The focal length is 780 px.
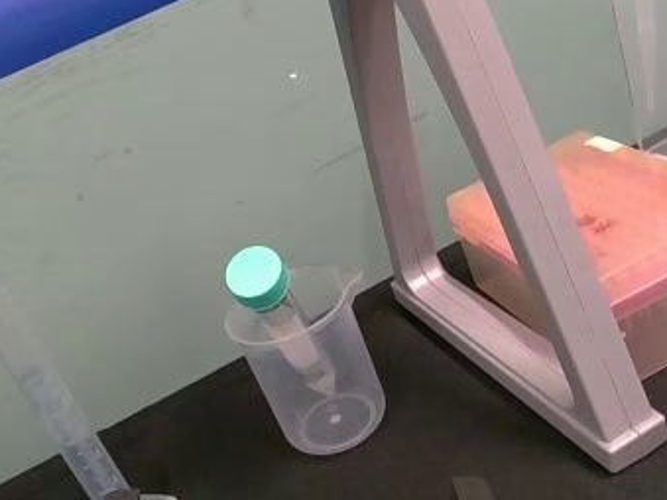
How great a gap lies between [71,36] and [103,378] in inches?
21.40

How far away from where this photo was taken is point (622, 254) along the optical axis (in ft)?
0.962

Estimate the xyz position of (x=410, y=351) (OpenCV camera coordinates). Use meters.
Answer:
(0.036, 0.049, 0.385)

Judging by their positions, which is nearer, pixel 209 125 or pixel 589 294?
pixel 589 294

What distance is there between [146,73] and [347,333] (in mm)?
389

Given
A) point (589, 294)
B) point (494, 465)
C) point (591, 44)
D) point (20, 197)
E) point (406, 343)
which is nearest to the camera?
point (589, 294)

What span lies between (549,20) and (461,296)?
45.0 centimetres

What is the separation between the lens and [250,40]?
646 mm

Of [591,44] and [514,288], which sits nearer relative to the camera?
[514,288]

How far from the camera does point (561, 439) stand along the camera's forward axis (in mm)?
308

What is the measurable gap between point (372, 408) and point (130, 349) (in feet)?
1.431

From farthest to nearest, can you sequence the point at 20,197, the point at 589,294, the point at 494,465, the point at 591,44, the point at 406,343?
the point at 591,44
the point at 20,197
the point at 406,343
the point at 494,465
the point at 589,294

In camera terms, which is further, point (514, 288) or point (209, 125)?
point (209, 125)

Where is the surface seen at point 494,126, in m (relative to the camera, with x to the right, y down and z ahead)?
(0.050, -0.039, 0.247)

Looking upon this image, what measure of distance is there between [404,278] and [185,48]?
1.089ft

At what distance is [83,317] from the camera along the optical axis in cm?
70.0

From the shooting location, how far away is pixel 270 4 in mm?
638

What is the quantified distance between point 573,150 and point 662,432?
0.464 feet

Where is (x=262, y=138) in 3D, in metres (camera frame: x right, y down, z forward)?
(-0.063, -0.098, 0.682)

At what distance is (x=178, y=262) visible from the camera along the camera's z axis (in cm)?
70.4

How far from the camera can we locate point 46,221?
2.141 ft

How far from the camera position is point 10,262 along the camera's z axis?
65.9cm

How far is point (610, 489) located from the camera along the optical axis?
0.918 ft
